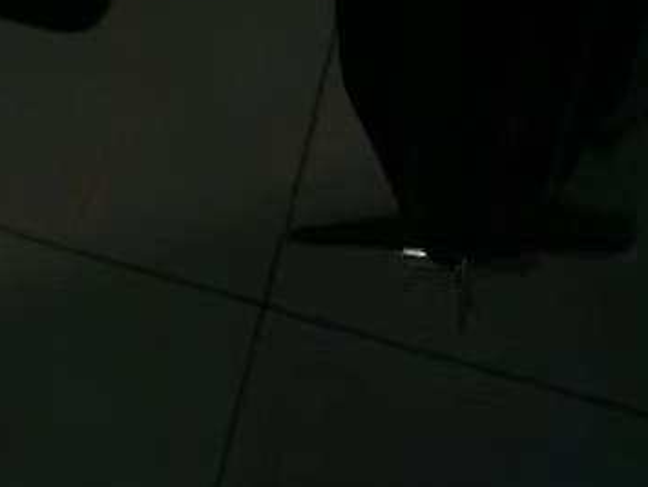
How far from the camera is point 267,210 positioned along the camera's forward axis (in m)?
0.74

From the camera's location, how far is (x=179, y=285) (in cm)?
75.4

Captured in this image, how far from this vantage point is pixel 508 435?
654 millimetres

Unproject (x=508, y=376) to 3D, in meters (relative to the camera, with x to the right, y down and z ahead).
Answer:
(0.172, 0.124, 0.654)

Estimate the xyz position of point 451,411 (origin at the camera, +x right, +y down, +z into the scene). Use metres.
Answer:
(0.122, 0.160, 0.670)

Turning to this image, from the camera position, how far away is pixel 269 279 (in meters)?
0.73

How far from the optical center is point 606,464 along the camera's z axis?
0.63 meters

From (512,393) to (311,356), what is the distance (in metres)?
0.20

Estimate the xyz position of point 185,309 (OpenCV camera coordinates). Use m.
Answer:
(-0.139, 0.068, 0.752)

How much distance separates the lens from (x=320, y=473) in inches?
27.79

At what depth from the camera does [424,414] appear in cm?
67.8

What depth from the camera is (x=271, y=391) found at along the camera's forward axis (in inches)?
28.51

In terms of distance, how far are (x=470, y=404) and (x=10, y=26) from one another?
0.60 meters

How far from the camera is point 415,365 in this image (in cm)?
68.2
